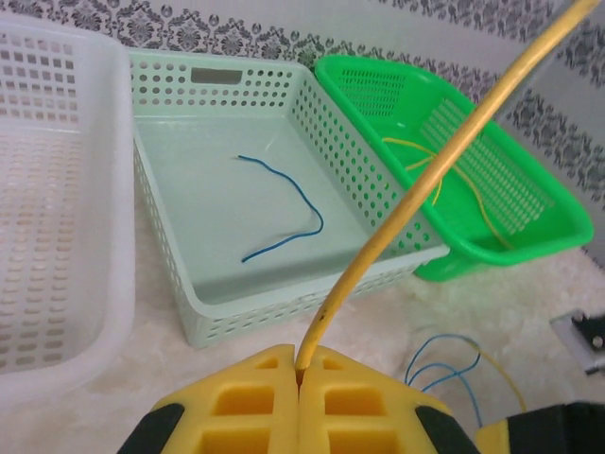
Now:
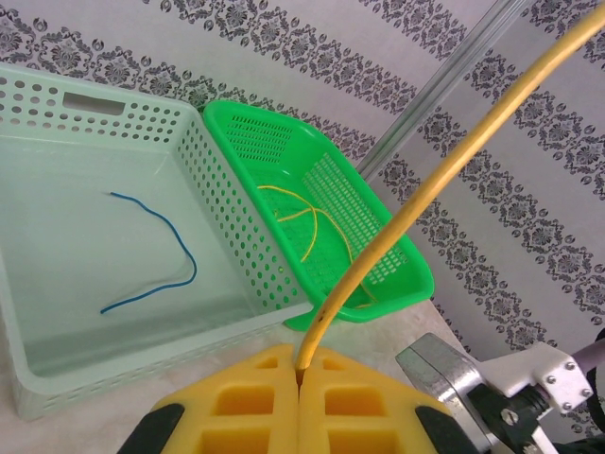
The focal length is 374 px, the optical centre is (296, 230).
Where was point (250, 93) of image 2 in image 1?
[357, 44]
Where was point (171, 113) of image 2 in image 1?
[284, 75]
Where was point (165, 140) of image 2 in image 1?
[280, 104]
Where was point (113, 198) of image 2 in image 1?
[241, 161]
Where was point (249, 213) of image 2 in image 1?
[370, 162]
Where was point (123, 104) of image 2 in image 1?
[240, 72]
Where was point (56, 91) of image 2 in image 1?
[185, 68]
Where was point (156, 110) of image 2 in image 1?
[270, 74]
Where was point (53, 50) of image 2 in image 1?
[178, 33]
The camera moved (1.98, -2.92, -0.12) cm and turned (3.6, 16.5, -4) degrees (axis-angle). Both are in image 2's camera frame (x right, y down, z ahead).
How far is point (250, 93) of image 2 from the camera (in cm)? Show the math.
In image 1: (357, 44)
Lens distortion: small
Without the rotation = (357, 44) rotated by (-3.6, -16.5, 4) degrees = (260, 75)
Parallax in y = 75 - 93 = -18 px
Pixels from centre = 75 - 230 = -155 px
Depth = (focal length * move down - pixels from centre * move ahead) / parallax = (374 * (-2.92) - (-155) * (-0.12)) / (-18) = (-1092.08 - 18.6) / (-18) = -1110.68 / (-18) = 61.7 cm
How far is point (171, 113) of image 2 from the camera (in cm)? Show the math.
In image 1: (284, 75)
Lens distortion: small
Without the rotation = (284, 75) rotated by (-3.6, -16.5, 4) degrees = (184, 91)
Parallax in y = 91 - 113 = -22 px
Pixels from centre = 91 - 230 = -139 px
Depth = (focal length * move down - pixels from centre * move ahead) / parallax = (374 * (-2.92) - (-139) * (-0.12)) / (-22) = (-1092.08 - 16.68) / (-22) = -1108.76 / (-22) = 50.4 cm
